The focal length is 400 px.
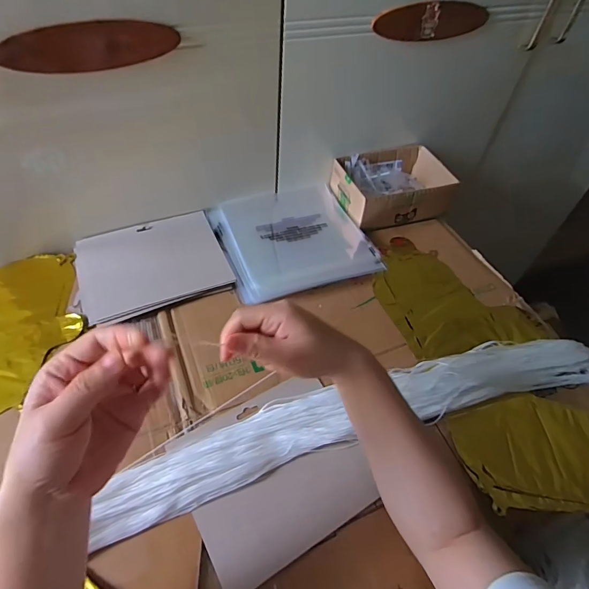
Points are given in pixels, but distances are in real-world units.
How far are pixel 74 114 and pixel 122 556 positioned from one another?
1.834ft

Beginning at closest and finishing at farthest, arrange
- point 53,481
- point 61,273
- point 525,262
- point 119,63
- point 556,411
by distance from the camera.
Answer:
1. point 53,481
2. point 119,63
3. point 556,411
4. point 61,273
5. point 525,262

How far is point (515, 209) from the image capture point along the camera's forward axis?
130.9 cm

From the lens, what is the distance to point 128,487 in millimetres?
403

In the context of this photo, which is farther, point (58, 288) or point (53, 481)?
point (58, 288)

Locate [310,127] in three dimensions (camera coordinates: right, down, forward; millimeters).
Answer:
(28, -292, 702)

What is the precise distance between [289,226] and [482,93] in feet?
1.46

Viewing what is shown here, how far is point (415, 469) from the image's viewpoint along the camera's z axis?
0.36 m

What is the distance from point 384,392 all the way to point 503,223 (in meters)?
1.21

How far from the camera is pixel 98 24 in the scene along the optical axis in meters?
0.44

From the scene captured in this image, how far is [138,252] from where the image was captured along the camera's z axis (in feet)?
2.01

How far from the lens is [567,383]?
550 millimetres

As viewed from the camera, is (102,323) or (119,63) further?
(102,323)

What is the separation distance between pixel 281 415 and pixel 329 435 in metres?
0.06

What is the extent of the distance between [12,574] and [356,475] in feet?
1.02

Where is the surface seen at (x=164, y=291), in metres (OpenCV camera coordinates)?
(-0.188, -0.004, 0.582)

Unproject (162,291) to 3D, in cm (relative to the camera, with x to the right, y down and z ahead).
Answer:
(-19.1, -0.4, 58.2)

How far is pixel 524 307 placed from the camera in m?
0.62

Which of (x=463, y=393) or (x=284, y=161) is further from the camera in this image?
(x=284, y=161)

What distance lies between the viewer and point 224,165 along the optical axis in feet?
2.31

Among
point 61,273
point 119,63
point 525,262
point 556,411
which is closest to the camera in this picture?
point 119,63

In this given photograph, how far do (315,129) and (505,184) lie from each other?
2.757 feet

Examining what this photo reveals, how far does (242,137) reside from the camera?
0.70 m
